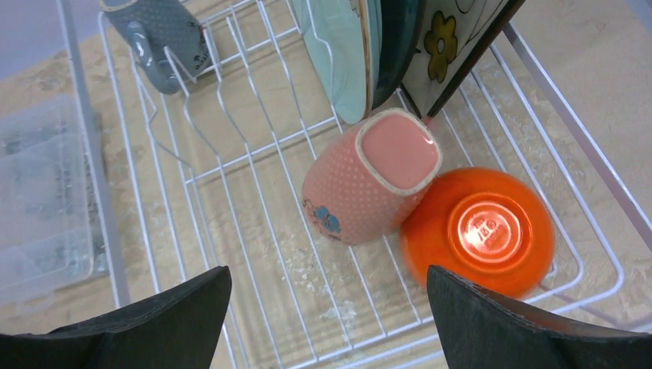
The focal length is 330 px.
<question>At what distance from the camera does the orange bowl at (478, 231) appear (centimetres)? A rough figure will do. Use a full sentence.</question>
<answer>The orange bowl lies at roughly 21 centimeters from the camera.</answer>
<question>The orange bowl: left or right of the hand? Use a full sentence.</question>
<answer>In this image, the orange bowl sits on the gripper's right.</answer>
<question>my fingertips and the rack at (329, 307): how far apart (centimetres)? A rough figure will do. Use a full sentence.</question>
<answer>The distance separating the rack at (329, 307) from the fingertips is 17 centimeters.</answer>
